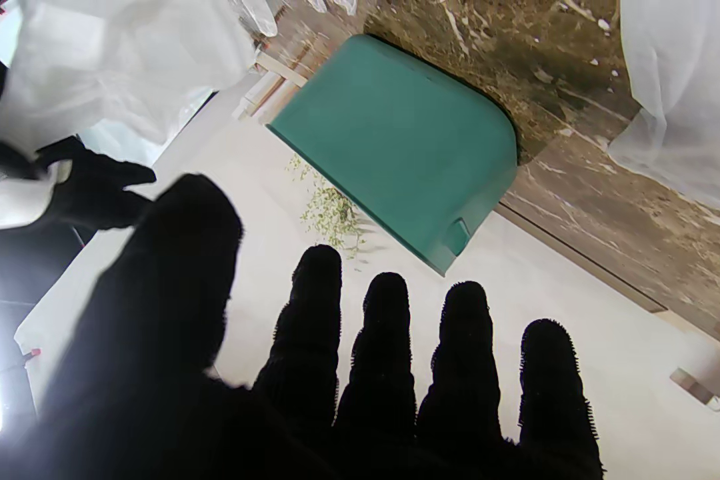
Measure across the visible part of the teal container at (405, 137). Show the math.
Physical span ≈ 14.1 cm
Edge pixels: (354, 202), (458, 81)
Span in pixels = √((458 - 354)² + (202 - 81)²) = 160 px
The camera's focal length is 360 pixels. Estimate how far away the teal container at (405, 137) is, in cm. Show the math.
Depth = focal length · physical span / span in pixels = 360 · 14.1 / 160 = 31.7 cm
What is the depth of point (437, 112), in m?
0.321
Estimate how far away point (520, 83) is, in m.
0.268
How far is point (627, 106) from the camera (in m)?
0.212
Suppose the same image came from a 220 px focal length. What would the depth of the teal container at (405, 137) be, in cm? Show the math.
Depth = focal length · physical span / span in pixels = 220 · 14.1 / 160 = 19.4 cm
